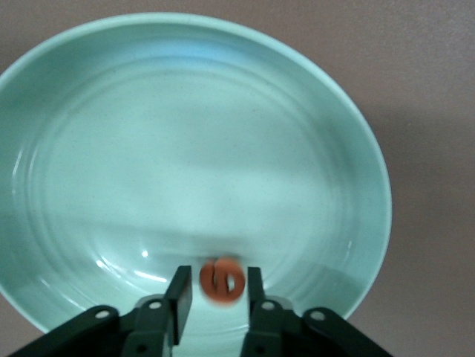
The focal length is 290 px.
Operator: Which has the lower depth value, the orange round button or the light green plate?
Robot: the light green plate
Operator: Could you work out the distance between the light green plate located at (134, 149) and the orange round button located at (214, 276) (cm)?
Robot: 8.1 centimetres
